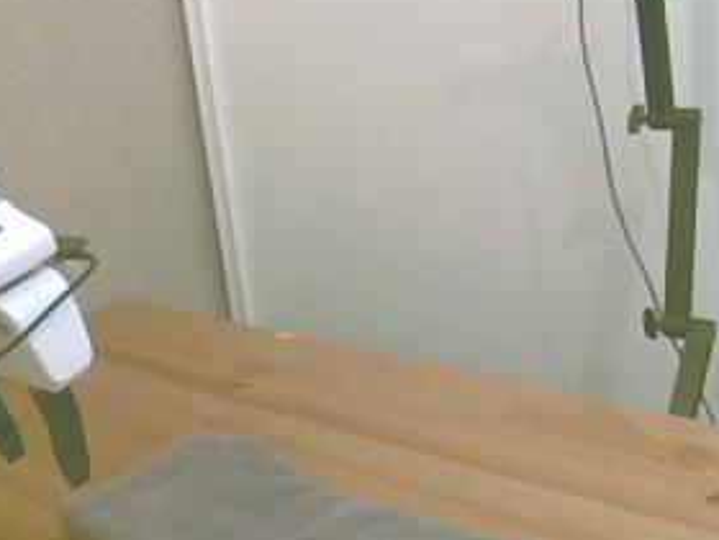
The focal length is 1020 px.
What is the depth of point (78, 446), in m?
0.75
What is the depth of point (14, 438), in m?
0.81
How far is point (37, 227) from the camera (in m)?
0.69
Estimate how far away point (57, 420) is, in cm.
72.7
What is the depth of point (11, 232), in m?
0.68
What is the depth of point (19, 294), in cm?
66.6
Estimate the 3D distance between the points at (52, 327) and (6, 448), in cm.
18.6
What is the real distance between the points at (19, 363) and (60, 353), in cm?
4.2
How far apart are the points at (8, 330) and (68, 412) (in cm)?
8.4
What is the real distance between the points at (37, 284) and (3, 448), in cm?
20.1
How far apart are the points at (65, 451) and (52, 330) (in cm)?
11.5
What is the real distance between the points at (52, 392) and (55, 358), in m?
0.06
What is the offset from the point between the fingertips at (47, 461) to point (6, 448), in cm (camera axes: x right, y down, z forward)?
-3.7, -0.5, 2.0
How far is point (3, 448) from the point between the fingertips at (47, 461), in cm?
4.3
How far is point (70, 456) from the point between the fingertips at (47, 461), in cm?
5.4
